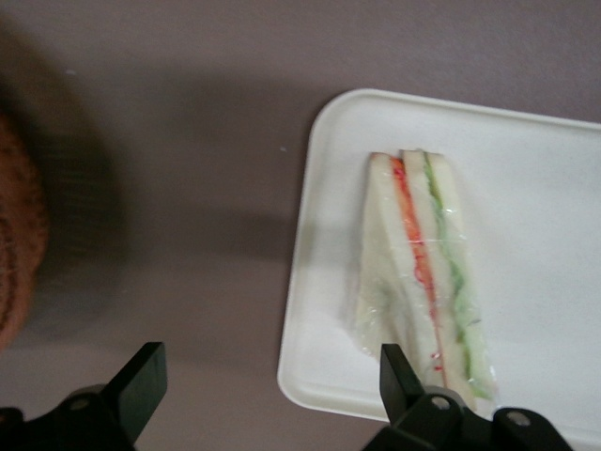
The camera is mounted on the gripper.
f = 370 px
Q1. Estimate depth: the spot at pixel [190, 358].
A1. 0.330 m

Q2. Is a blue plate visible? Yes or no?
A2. No

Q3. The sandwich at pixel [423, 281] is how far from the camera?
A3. 0.207 m

